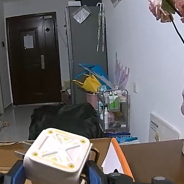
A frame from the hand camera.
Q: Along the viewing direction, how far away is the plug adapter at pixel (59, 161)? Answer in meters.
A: around 0.12 m
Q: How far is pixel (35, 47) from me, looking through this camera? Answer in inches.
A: around 174 in
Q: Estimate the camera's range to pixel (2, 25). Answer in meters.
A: around 4.08 m
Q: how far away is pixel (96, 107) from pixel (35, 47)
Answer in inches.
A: around 105 in
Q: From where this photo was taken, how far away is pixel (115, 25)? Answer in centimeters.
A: around 230 cm
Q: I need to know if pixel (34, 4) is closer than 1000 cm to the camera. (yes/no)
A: yes
